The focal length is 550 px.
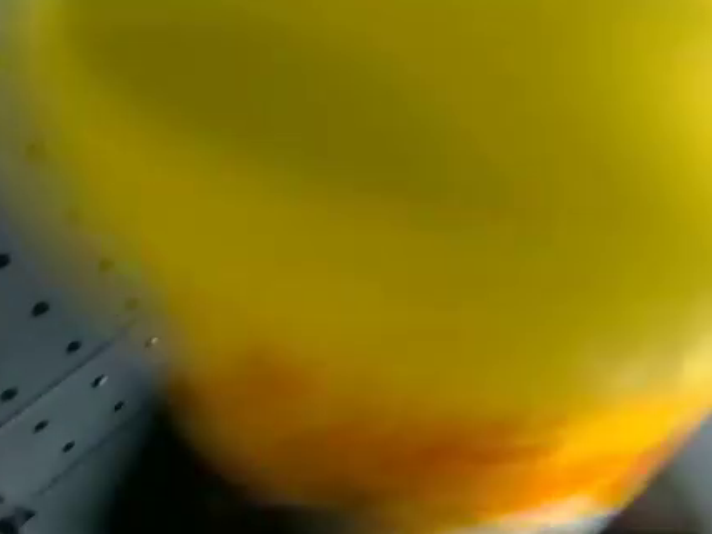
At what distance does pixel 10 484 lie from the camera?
21.4cm

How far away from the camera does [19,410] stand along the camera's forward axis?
199mm

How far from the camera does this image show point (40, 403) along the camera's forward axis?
0.21 m

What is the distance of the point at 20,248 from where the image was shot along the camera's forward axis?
0.17 metres

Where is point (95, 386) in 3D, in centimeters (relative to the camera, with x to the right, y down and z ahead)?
(-10.9, 5.0, 22.3)

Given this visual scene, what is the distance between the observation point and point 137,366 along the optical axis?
234 mm

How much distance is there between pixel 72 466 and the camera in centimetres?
23.3

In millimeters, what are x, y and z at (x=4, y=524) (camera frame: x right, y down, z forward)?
(-148, 108, 220)

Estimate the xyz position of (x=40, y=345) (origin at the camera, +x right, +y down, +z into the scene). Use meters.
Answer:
(-0.114, 0.029, 0.193)

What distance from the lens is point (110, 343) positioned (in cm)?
21.7

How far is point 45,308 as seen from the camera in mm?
187

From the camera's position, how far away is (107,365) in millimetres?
221
